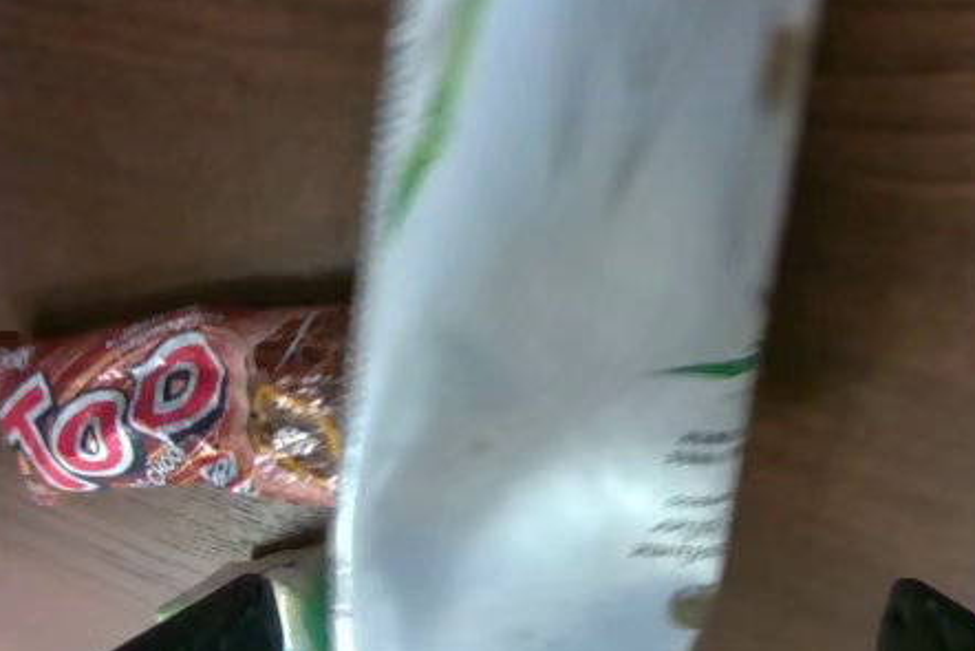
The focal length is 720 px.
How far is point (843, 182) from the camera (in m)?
0.113
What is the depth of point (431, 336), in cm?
9.2
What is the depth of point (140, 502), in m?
0.213
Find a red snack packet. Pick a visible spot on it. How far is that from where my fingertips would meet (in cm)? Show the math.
Where the fingertips would meet: at (574, 615), depth ≈ 9.5 cm
Red snack packet: at (188, 398), depth ≈ 16.4 cm
Forward = object depth − fingertip depth = 16.4 − 9.5 = 6.9 cm
Right of the fingertips ≈ -8.9 cm
Down from the fingertips ≈ -2.4 cm
Total distance = √(forward² + right² + down²) = √(6.9² + (-8.9)² + (-2.4)²) = 11.5 cm
